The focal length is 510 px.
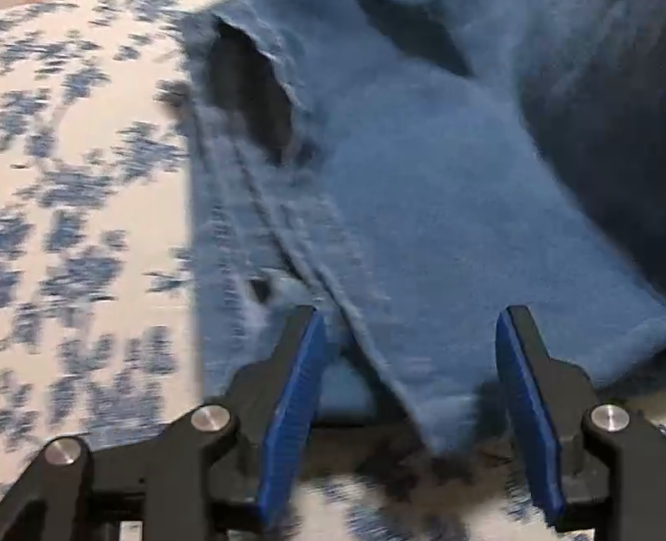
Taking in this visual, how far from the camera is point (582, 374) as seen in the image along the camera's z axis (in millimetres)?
88

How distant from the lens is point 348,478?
151mm

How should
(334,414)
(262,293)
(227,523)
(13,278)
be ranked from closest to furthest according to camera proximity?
(227,523) → (334,414) → (262,293) → (13,278)

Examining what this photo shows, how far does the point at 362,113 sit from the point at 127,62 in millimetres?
174

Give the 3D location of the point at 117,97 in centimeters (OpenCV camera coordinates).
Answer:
(-12.5, -9.1, 25.9)

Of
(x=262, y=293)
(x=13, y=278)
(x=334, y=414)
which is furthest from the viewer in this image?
(x=13, y=278)

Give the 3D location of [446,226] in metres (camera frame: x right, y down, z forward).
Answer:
(0.039, -0.015, 0.173)

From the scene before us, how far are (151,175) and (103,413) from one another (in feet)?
0.37

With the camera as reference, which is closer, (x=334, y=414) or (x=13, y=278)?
(x=334, y=414)

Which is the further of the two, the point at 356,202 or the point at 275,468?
the point at 356,202

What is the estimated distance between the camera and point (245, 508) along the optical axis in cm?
7.0

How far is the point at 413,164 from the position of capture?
0.622 ft

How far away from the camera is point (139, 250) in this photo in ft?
0.65

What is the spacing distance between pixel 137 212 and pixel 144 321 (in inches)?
2.16

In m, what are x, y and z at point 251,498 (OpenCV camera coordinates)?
(-0.013, 0.034, 0.071)

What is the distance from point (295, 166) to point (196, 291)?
60 millimetres

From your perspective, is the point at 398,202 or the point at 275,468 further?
the point at 398,202

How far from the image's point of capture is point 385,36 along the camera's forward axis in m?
0.22

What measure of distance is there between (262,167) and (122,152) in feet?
0.29

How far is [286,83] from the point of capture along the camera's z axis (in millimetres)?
194

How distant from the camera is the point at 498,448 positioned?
158 mm

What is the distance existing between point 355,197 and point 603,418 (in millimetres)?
125

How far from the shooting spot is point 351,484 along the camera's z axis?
150mm
